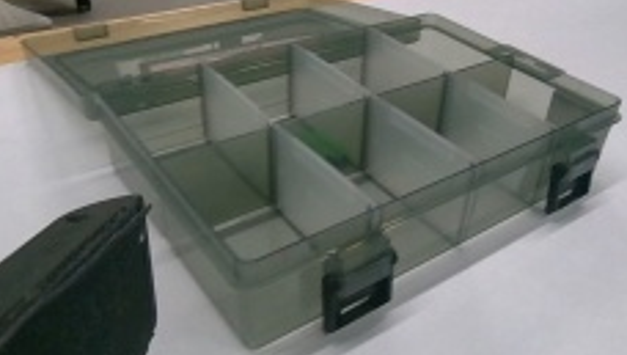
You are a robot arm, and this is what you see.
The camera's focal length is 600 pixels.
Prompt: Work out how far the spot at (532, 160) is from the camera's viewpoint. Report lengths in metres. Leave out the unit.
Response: 0.235

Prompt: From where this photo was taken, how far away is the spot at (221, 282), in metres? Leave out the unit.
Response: 0.194

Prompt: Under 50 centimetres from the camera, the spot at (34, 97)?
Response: yes

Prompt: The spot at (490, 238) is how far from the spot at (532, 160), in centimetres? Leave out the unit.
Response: 3.6

